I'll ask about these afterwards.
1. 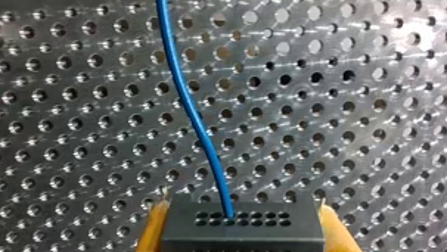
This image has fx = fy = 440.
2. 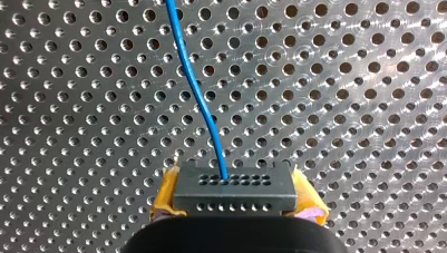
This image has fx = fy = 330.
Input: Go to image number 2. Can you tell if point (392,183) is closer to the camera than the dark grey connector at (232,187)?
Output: no
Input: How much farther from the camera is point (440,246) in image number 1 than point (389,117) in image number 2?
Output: 2.0 inches
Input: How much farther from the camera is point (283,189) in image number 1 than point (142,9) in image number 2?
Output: 2.4 inches
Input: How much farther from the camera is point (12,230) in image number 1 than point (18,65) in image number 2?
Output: 2.0 inches
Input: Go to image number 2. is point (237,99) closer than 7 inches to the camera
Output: no
